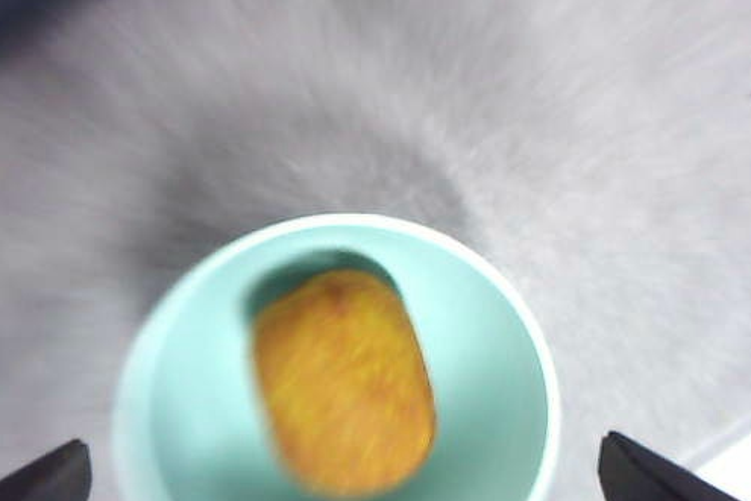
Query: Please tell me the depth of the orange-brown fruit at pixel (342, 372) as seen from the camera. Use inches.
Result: Its depth is about 7.7 in.
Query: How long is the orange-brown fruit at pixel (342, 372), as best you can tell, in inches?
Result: Around 2.7 in, longest side.
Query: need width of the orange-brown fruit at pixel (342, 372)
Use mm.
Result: Just about 48 mm.
